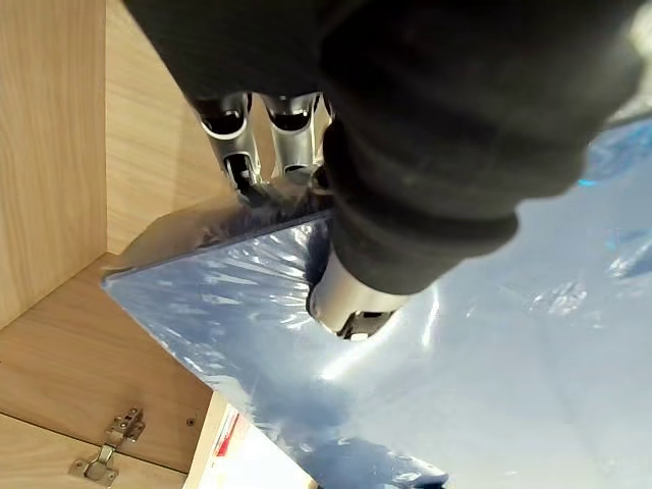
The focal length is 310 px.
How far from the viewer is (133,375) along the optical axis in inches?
20.86

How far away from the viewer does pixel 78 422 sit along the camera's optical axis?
45.2cm

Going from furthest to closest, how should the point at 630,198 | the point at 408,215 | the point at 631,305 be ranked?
the point at 631,305, the point at 630,198, the point at 408,215

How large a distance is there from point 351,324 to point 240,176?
0.08 metres

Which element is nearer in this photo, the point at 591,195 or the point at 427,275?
the point at 427,275

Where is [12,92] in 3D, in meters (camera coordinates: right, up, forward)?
(-0.399, 0.199, 0.373)

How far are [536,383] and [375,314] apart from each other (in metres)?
0.10

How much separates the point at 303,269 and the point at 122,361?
59.3 centimetres

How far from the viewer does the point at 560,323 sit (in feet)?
0.40

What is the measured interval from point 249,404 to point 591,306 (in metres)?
0.15

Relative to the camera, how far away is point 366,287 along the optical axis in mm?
80

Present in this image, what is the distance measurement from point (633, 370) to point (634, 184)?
94 mm

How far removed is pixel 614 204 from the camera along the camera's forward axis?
0.10 meters

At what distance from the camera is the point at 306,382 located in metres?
0.14

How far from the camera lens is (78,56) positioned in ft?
1.46

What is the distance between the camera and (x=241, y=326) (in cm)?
11.8

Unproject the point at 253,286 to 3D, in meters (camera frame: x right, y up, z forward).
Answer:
(-0.029, -0.012, 0.107)

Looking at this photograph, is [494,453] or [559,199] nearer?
[559,199]

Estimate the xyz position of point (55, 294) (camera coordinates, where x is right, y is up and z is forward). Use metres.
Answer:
(-0.524, -0.078, 0.576)

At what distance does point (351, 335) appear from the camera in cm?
10.2

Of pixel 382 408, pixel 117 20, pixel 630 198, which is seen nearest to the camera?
pixel 630 198

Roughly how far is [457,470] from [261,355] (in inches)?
5.42
